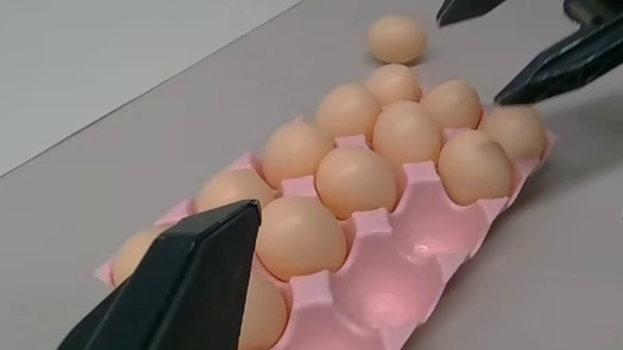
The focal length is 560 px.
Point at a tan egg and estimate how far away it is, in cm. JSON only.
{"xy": [355, 180], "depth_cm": 26.6}
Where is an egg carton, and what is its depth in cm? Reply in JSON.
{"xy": [355, 316], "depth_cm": 23.8}
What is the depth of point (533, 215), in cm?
31.7
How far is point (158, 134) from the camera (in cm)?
36.7
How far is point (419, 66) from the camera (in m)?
0.446
